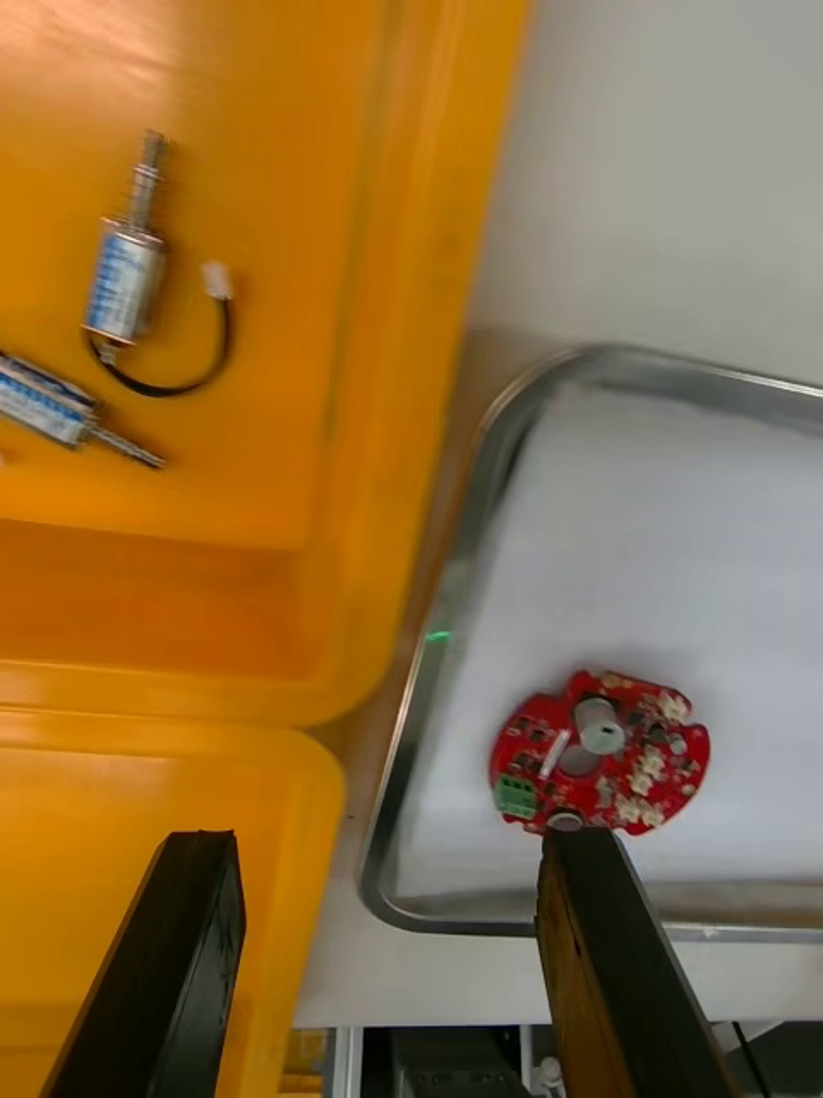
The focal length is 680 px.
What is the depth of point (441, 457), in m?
0.227
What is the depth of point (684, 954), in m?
0.376
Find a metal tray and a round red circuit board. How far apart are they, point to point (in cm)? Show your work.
Metal tray: pixel (513, 414), depth ~ 19.2 cm
Round red circuit board: pixel (607, 748), depth ~ 25.8 cm
Offset in the image plane ~ 12.6 cm
Depth offset = 25.8 - 19.2 = 6.6 cm
Distance = sqrt(offset in the image plane**2 + depth offset**2) = sqrt(12.6**2 + 6.6**2) = 14.2 cm
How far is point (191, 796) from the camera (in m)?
0.282
